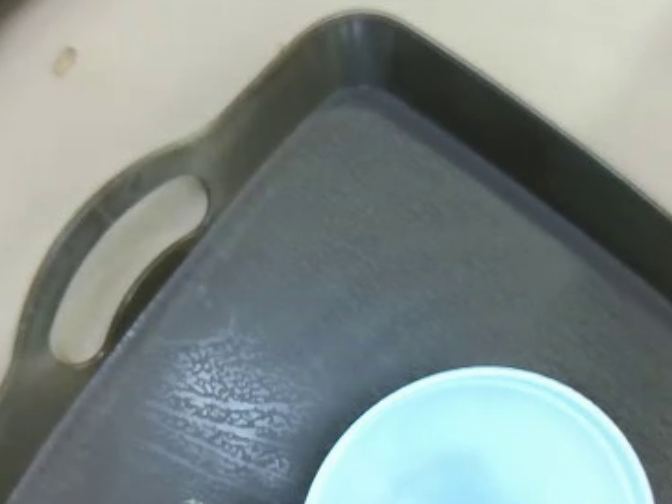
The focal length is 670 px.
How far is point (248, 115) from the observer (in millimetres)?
252

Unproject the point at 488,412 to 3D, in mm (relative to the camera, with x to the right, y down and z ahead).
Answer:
(45, 47, 191)

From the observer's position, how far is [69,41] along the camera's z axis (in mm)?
282

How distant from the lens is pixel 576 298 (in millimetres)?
254

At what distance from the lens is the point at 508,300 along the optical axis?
0.252 meters

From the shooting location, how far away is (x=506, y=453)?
18.9cm

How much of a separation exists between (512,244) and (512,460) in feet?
0.320

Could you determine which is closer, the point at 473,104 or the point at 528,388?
the point at 528,388

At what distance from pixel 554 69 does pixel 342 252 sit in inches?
5.15

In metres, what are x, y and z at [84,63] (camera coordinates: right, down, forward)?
(-0.112, -0.086, 0.278)

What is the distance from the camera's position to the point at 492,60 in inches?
11.23

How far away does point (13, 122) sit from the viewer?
26.9cm

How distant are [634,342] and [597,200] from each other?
60mm

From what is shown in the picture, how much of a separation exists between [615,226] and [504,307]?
0.185 ft

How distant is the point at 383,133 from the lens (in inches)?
10.62

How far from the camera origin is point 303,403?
0.240m

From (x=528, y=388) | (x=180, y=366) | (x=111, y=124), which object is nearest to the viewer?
(x=528, y=388)

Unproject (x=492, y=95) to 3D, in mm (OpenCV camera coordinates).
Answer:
(59, -62, 250)

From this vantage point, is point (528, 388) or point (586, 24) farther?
point (586, 24)

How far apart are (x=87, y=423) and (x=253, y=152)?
4.75 inches

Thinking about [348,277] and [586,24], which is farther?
[586,24]

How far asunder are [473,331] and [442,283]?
0.022 metres

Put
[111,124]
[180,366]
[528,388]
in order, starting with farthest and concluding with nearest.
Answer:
[111,124]
[180,366]
[528,388]
